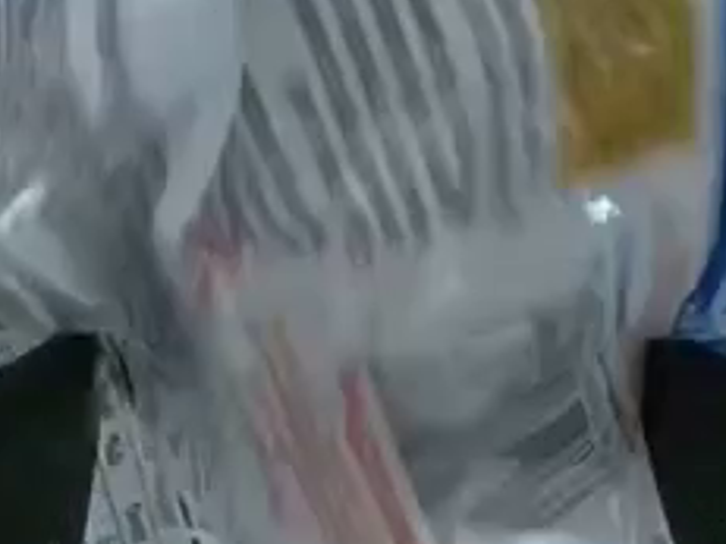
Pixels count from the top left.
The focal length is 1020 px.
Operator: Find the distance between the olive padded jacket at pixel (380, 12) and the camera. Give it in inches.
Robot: olive padded jacket not visible
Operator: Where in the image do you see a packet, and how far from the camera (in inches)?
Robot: (300, 108), 3.6 inches
